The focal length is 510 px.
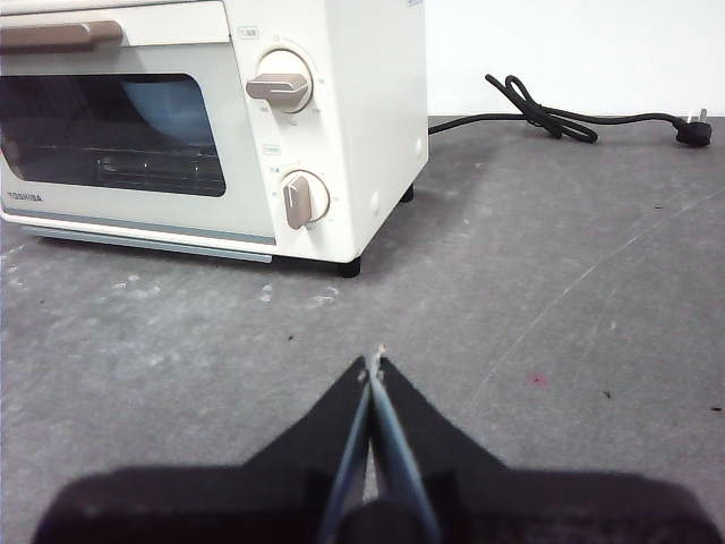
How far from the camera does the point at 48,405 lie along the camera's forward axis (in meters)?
0.311

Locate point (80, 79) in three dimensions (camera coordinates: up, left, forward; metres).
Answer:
(0.137, 0.209, 0.369)

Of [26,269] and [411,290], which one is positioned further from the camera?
[26,269]

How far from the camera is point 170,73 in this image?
1.111 feet

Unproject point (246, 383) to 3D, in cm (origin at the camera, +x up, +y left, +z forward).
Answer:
(-7.0, 7.7, 31.3)

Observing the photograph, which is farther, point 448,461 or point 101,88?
point 101,88

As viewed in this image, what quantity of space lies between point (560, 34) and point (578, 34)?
0.072 ft

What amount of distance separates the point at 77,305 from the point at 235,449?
0.216 meters

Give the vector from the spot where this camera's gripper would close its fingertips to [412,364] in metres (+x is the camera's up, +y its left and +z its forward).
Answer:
(-0.032, -0.026, 0.182)

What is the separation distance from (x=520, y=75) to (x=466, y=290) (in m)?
0.452

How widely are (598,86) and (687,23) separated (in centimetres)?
11.7

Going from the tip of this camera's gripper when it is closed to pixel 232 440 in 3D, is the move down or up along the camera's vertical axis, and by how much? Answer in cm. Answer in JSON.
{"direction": "down", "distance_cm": 6.6}

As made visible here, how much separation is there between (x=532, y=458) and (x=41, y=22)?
1.309 ft

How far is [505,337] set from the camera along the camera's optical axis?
331mm

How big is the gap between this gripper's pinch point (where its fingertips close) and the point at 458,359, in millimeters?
193

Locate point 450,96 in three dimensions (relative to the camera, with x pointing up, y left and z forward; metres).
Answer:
(0.254, -0.115, 0.749)

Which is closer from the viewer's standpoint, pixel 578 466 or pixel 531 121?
pixel 578 466

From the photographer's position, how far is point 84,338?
0.365 metres

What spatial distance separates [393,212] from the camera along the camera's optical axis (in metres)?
0.499

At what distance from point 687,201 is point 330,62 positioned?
364 mm

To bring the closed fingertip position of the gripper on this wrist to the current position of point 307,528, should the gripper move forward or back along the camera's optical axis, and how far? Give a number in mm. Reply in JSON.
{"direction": "back", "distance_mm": 77}

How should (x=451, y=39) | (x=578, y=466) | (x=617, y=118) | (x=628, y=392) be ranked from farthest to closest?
1. (x=451, y=39)
2. (x=617, y=118)
3. (x=628, y=392)
4. (x=578, y=466)

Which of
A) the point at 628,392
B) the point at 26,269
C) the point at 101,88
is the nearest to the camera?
the point at 628,392

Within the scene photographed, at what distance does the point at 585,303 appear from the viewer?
354 millimetres

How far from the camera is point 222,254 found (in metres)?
0.415

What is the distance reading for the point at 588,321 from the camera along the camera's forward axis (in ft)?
1.107

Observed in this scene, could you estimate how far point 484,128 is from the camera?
27.21 inches
